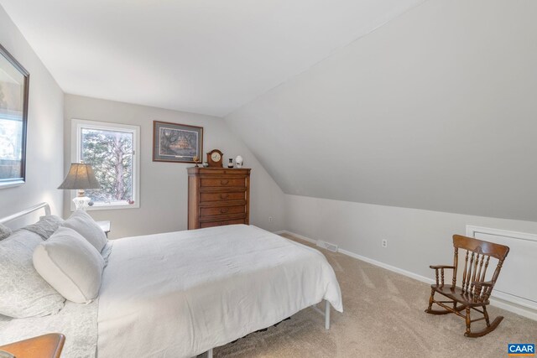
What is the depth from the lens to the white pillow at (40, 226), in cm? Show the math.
Opposite edges: (22, 228), (63, 220)
Physical span parallel to the image plane ≈ 29.7 cm
Span in the image = √((63 − 22)² + (228 − 220)²) = 42 px
Focal length ≈ 240 px
Distance from the camera = focal length × physical span ÷ span in the image = 240 × 29.7 ÷ 42 = 169.7 cm
